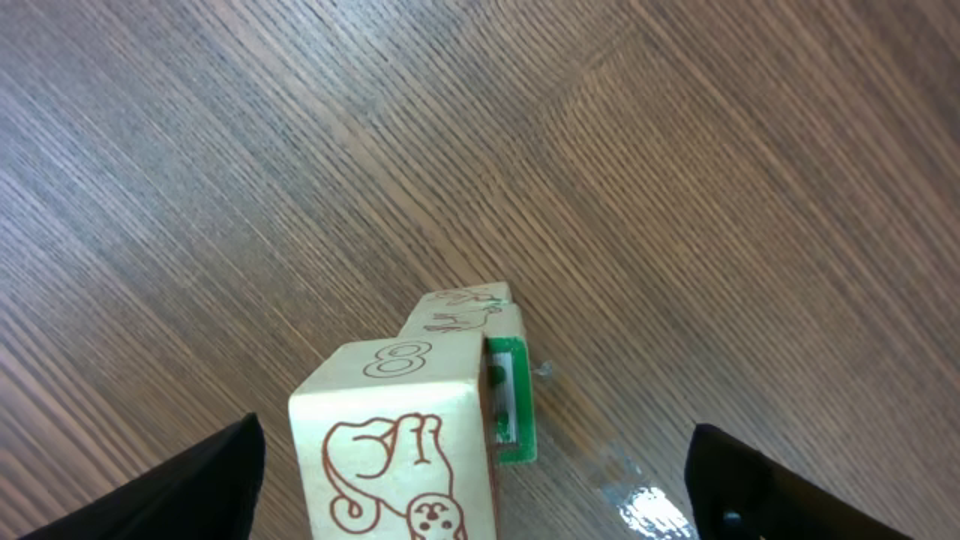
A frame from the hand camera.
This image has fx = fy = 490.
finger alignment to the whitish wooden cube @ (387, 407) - Left by 1 centimetre, up by 2 centimetres.
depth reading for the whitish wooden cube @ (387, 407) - 7 centimetres.
